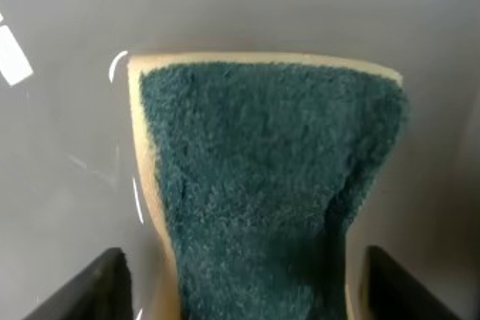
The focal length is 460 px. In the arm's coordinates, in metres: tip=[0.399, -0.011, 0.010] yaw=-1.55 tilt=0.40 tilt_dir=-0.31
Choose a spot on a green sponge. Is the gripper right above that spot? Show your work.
Green sponge: at (271, 131)
Where the gripper would land: (232, 241)
Gap right in the picture ≈ 0.004 m
Gap up in the picture ≈ 0.030 m
Picture right, in the arm's axes = (cos(yaw), sin(yaw)) = (cos(-1.55), sin(-1.55)) = (0.021, -1.000)
Picture up, in the arm's axes = (-sin(yaw), cos(yaw)) = (1.000, 0.021)
Move = gap right · picture right + gap up · picture up = 0.004 · (0.021, -1.000) + 0.030 · (1.000, 0.021) = (0.030, -0.003) m
Target = tip + move = (0.399, -0.011) + (0.030, -0.003) = (0.429, -0.014) m
Distance to move = √(0.030² + (-0.003)²) = 0.030 m
Lined up (within 0.02 m)? 0.030 ≥ 0.02, so no
